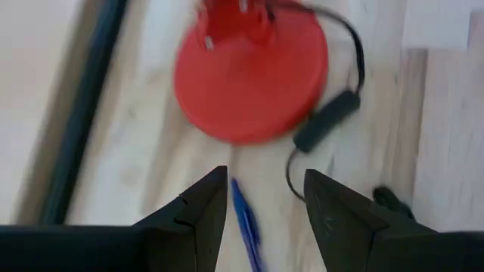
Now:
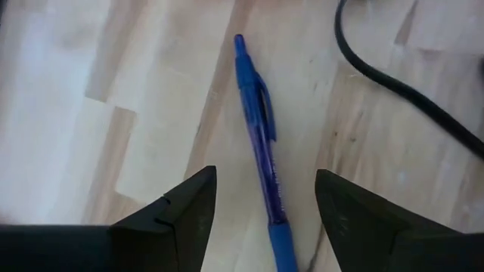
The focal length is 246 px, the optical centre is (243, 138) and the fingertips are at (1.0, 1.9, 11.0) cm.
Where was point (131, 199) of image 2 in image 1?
out of view
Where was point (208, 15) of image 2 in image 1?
[214, 162]
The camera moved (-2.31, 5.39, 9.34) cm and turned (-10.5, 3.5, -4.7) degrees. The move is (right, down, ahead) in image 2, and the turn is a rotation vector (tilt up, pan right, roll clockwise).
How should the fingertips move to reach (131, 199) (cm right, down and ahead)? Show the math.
Same point in image 1: out of view, so can't triangulate
Depth by eye ≈ 15.7 cm
Right of the camera ≈ -7.3 cm
Down from the camera ≈ 3.9 cm
From the fingertips = (right, down, depth) - fingertips = (-7.3, 3.9, 15.7) - (1.0, 1.9, 11.0) = (-8.3, 2.0, 4.7) cm
Would closing now pinch that exact spot? no
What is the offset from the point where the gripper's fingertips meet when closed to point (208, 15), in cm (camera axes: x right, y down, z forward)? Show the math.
Same point in image 1: (214, 162)
Lens distortion: small
Without the rotation = (214, 162) rotated by (10.5, -3.5, 4.7) degrees = (199, 114)
Disparity in y = 114 - 15 = 99 px
Pixels from centre = 114 - 138 = -24 px
Depth = (focal length · move down - pixels from centre · move ahead) / disparity = (246 · 5.39 - (-24) · 9.34) / 99 = (1325.94 - (-224.16)) / 99 = 1550.1 / 99 = 15.7 cm
Right of the camera = (x - centre x) · depth / focal length = (208 - 243) · 15.7 / 246 = -2.2 cm
Down from the camera = (y - centre y) · depth / focal length = (15 - 138) · 15.7 / 246 = -7.8 cm
From the fingertips = (right, down, depth) - fingertips = (-2.2, -7.8, 15.7) - (1.0, 1.9, 11.0) = (-3.2, -9.7, 4.7) cm
Would closing now pinch that exact spot? no
